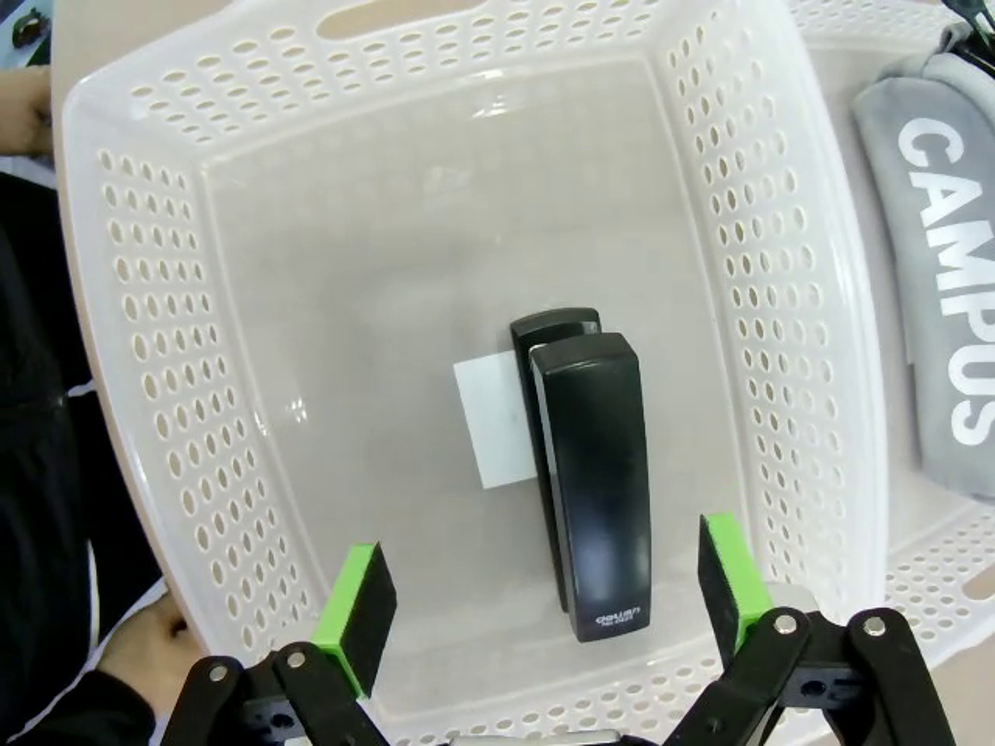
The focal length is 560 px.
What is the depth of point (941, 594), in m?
0.197
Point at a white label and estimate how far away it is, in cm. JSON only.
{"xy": [493, 420], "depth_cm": 21.2}
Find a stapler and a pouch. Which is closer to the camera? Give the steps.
Stapler: at (586, 499), depth ≈ 16.3 cm
Pouch: at (944, 288), depth ≈ 19.4 cm
Compare the depths: 16.3 < 19.4
Answer: stapler
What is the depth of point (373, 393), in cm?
20.7
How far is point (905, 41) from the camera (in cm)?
19.7
